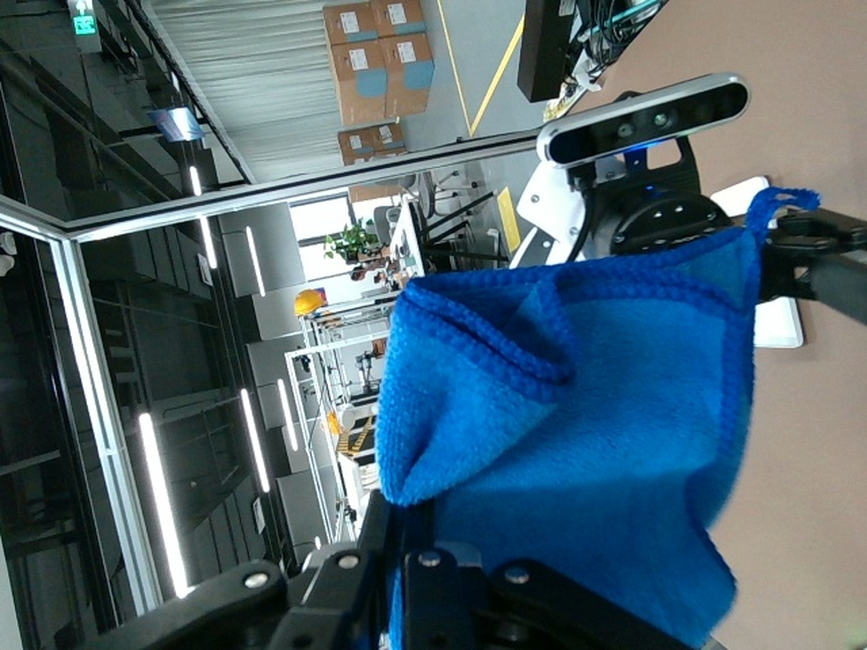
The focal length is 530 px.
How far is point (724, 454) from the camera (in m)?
0.148
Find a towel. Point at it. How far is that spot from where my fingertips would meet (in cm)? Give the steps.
Where the fingertips would meet: at (402, 517), depth ≈ 16.4 cm
Towel: at (564, 405), depth ≈ 14.3 cm
Ahead = object depth − fingertip depth = 14.3 − 16.4 = -2.1 cm
Right of the fingertips ≈ 4.5 cm
Down from the fingertips ≈ -3.8 cm
Total distance = √(ahead² + right² + down²) = √((-2.1)² + 4.5² + (-3.8)²) = 6.3 cm
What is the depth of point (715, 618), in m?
0.150
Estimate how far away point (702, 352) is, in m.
0.146
